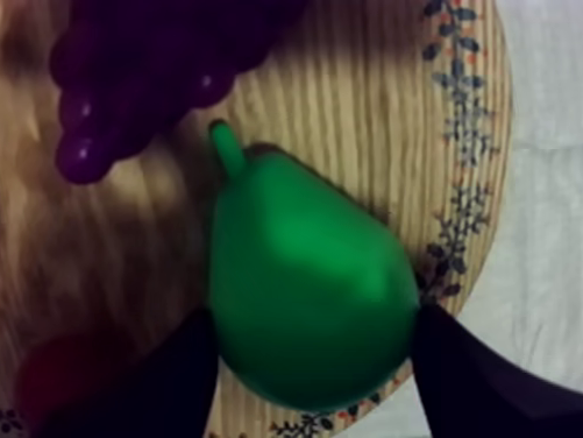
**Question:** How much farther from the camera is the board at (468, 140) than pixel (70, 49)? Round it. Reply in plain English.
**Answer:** Around 2 inches deeper.

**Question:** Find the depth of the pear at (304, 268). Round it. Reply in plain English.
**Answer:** Estimated at 5 inches.

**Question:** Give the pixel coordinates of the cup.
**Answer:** I'd need a view that shows the cup, and this one doesn't.

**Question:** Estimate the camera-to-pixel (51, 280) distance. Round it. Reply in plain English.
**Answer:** Depth: 7 inches.

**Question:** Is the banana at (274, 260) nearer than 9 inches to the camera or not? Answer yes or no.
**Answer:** The camera can't see the banana from here.

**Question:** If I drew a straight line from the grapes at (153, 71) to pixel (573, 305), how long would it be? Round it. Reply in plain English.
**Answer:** Around 9 inches, point to point.

